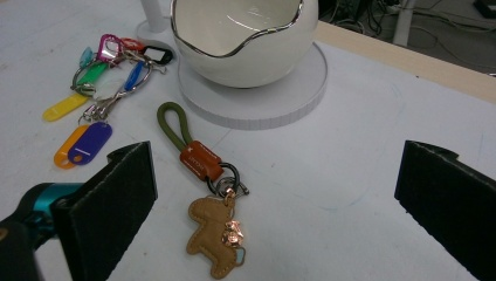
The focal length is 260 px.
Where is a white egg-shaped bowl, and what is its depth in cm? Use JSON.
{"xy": [269, 39], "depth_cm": 18.8}
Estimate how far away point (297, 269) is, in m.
0.174
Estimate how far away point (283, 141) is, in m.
0.237
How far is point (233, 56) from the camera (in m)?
0.196
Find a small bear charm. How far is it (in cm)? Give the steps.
Position in the image: (215, 240)
Endpoints: (188, 243), (240, 232)
Size in pixels = √((240 − 188)² + (243 − 232)²) = 53 px
Real size ≈ 3.8 cm
Distance from the camera = focal length × real size / size in pixels = 260 × 3.8 / 53 = 18.6 cm
